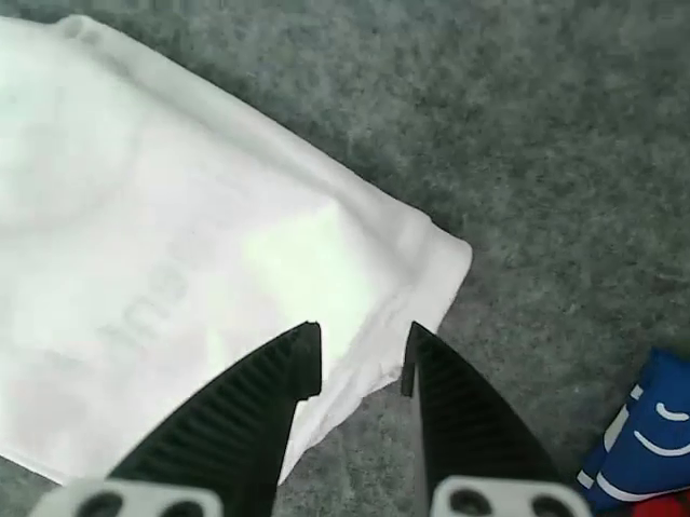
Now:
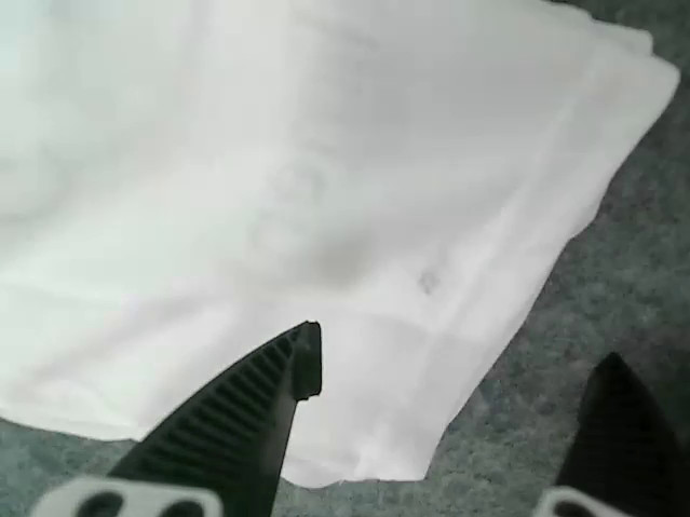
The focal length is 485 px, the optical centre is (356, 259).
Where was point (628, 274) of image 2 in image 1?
hidden
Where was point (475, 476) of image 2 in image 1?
out of view
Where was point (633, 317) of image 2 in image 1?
hidden
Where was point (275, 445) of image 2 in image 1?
on the gripper
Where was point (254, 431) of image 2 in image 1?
on the gripper
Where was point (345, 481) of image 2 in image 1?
out of view
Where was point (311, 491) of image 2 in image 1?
out of view
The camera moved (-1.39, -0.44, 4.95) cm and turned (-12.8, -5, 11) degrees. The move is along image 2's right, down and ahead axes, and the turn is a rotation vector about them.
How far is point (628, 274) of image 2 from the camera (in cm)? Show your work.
Same point in image 1: hidden, so can't triangulate
Depth ~ 15.8 cm
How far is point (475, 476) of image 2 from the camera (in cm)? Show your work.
Same point in image 1: out of view, so can't triangulate
Depth ~ 21.2 cm
